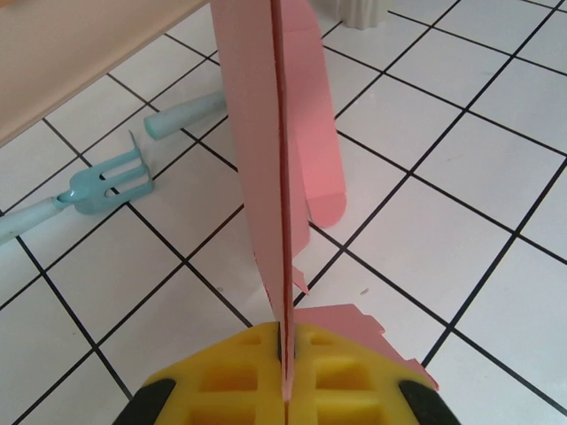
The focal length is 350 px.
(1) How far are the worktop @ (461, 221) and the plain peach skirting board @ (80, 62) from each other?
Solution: The straight-line distance between the worktop @ (461, 221) and the plain peach skirting board @ (80, 62) is 50.2 cm.
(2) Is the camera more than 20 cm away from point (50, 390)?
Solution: yes
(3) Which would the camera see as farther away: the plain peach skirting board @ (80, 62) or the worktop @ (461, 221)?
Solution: Of the plain peach skirting board @ (80, 62) and the worktop @ (461, 221), the one with the larger depth is the plain peach skirting board.
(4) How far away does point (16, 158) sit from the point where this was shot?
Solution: Seen from the camera, point (16, 158) lies at a depth of 41.2 cm.
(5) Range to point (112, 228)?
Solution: Seen from the camera, point (112, 228) lies at a depth of 34.3 cm.
